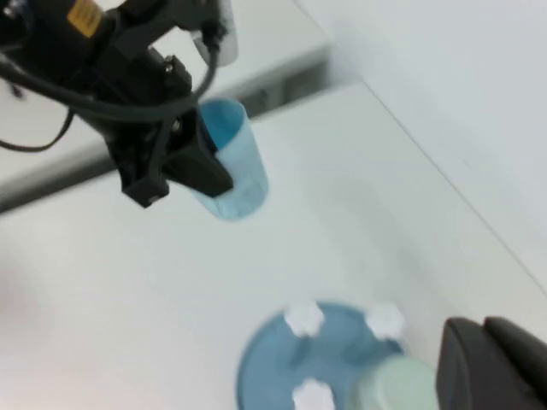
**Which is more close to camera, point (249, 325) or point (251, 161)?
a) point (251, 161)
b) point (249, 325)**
a

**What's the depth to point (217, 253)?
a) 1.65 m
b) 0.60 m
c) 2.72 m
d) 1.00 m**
b

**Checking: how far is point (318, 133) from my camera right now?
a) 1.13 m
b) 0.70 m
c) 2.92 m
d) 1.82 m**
b

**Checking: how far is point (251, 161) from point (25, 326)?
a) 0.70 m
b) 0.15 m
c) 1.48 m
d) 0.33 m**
d

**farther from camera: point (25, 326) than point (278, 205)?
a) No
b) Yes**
a

